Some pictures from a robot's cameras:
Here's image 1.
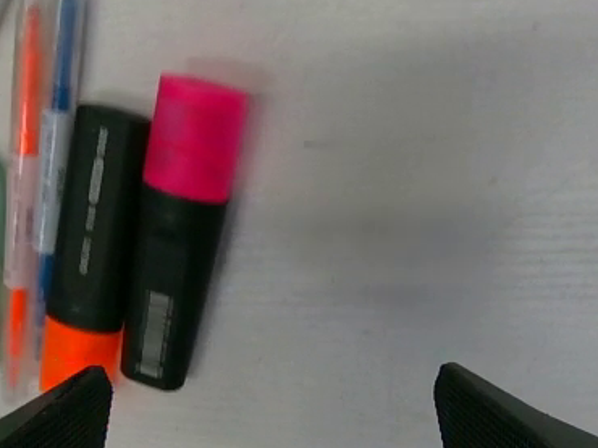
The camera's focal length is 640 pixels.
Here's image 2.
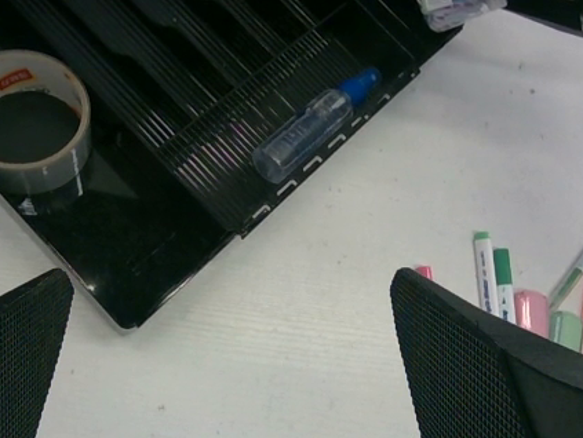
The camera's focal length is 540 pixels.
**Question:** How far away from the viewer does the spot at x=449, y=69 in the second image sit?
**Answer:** 501 mm

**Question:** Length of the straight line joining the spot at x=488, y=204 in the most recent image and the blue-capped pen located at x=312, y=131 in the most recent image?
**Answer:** 177 mm

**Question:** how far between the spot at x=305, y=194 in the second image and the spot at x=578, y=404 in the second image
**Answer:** 353 mm

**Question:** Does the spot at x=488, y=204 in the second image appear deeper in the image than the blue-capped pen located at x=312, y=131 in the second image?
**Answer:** yes

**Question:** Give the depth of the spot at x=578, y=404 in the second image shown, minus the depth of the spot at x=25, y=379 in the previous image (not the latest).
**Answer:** -165 mm

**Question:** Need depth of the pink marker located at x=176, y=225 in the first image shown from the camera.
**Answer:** 194 mm

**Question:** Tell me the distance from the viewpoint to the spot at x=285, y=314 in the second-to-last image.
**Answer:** 212 mm

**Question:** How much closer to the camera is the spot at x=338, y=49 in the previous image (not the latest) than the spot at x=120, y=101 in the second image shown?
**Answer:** 198 mm

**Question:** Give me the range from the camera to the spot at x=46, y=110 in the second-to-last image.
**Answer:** 203 mm

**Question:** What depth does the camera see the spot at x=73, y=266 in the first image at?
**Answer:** 206 mm

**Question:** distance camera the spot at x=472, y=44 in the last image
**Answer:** 519 mm

